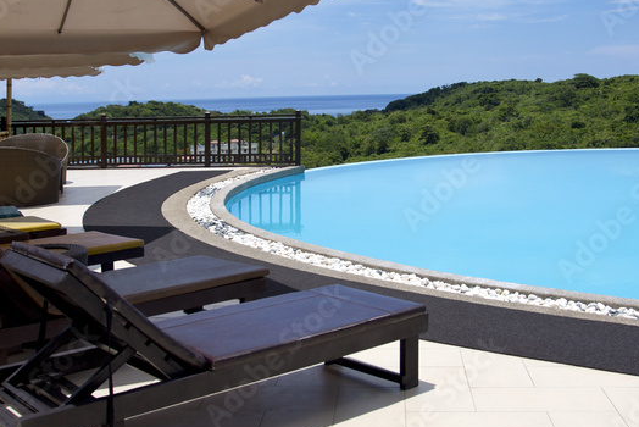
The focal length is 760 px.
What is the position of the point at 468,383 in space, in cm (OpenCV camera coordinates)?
(66, 75, 333)

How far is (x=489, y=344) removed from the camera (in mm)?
3817

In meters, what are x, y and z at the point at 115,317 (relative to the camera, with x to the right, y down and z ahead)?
(-0.62, 0.32, 2.34)

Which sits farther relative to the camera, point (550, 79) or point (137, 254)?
point (550, 79)

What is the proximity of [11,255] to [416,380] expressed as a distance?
170 centimetres

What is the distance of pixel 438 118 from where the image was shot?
21.4 metres

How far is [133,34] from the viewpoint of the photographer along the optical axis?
677cm

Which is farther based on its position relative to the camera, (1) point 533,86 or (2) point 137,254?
(1) point 533,86

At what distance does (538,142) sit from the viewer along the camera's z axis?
19588mm

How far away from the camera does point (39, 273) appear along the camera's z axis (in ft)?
7.91

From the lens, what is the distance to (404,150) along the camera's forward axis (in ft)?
65.4

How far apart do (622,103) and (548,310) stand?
18.5 meters

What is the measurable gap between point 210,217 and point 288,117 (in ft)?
18.0

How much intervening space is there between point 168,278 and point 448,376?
4.66 ft

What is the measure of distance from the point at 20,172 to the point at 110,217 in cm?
121

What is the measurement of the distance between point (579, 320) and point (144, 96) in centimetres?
1382

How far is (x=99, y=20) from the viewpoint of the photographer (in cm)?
639

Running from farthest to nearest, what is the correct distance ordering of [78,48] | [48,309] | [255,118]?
1. [255,118]
2. [78,48]
3. [48,309]

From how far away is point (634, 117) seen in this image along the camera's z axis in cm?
2013

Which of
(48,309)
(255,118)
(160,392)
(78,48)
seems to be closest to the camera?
(160,392)

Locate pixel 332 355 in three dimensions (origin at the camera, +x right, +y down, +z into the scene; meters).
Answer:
(0.05, 0.54, 2.91)

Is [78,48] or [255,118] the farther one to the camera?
[255,118]

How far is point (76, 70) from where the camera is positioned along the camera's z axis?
8.34 m
